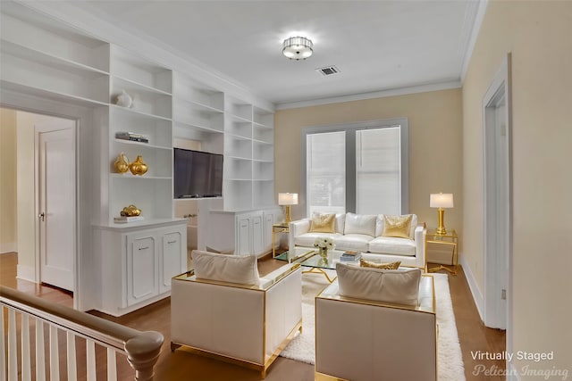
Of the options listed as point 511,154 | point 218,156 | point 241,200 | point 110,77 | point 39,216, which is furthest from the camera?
point 241,200

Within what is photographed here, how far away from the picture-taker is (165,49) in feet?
12.8

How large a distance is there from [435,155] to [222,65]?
12.4ft

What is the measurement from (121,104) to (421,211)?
481 cm

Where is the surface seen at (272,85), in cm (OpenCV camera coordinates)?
(-24, -182, 539)

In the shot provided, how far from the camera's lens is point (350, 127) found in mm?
5918

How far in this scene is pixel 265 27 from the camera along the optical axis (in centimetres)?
339

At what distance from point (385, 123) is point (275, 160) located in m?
2.32

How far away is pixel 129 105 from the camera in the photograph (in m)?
3.59

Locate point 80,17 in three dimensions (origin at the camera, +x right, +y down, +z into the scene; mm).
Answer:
(-1968, -1664, 2994)

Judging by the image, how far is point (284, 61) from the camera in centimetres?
430

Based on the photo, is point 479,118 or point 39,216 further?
point 39,216

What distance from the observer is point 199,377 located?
7.14ft

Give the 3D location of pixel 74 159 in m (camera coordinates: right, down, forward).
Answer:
(-2.26, -0.33, 3.33)

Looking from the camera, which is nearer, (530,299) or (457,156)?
(530,299)

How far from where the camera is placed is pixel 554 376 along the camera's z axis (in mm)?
1381

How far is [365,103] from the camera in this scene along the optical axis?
5836 mm

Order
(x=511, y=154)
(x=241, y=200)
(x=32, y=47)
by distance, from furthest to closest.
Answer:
(x=241, y=200), (x=32, y=47), (x=511, y=154)

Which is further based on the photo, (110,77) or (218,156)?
(218,156)

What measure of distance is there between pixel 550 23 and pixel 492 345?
7.77 ft

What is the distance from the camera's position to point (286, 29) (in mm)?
3451

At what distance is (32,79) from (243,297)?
9.44ft

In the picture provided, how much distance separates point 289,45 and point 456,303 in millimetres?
3510
